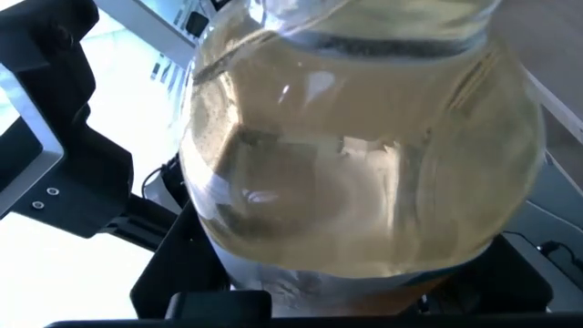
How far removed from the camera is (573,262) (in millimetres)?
881

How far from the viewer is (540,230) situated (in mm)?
963

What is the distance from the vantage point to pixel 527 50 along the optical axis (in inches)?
21.77

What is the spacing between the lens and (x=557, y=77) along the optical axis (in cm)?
50.4

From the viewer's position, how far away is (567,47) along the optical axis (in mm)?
517

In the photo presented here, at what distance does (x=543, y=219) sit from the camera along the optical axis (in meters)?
0.972

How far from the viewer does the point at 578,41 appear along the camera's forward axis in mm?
516
